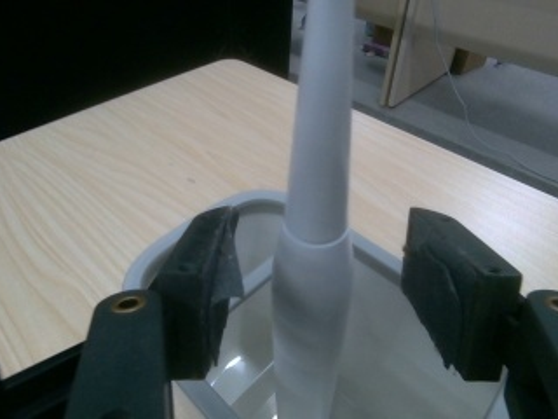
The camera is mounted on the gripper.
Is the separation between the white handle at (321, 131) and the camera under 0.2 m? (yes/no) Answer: Yes
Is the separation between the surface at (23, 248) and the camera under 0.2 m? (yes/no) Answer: No
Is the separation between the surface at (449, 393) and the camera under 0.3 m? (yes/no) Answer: Yes
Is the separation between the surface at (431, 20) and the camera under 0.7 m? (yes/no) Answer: No
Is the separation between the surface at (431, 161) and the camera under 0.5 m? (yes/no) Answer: Yes
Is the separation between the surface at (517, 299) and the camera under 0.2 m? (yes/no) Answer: Yes
